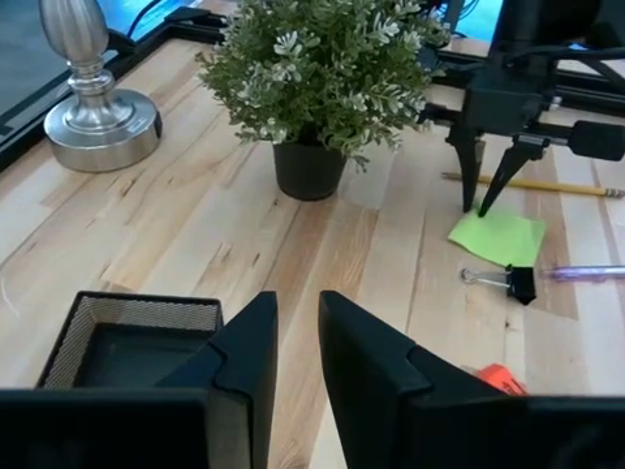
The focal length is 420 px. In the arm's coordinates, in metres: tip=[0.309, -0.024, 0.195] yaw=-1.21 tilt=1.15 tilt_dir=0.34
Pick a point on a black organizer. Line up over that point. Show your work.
Black organizer: at (123, 340)
Spot straight below the gripper: below the picture
Gap right in the picture ≈ -0.105 m
Gap up in the picture ≈ 0.108 m
Picture right, in the arm's axes = (cos(yaw), sin(yaw)) = (cos(-1.21), sin(-1.21)) = (0.353, -0.936)
Picture up, in the arm's axes = (-sin(yaw), cos(yaw)) = (0.936, 0.353)
Move = gap right × picture right + gap up × picture up = -0.105 × (0.353, -0.936) + 0.108 × (0.936, 0.353) = (0.064, 0.136) m
Target = tip + move = (0.309, -0.024) + (0.064, 0.136) = (0.373, 0.112) m
Length of the move = √(0.064² + 0.136²) = 0.150 m
Lined up to begin with (within 0.02 m)? 0.150 ≥ 0.02, so no
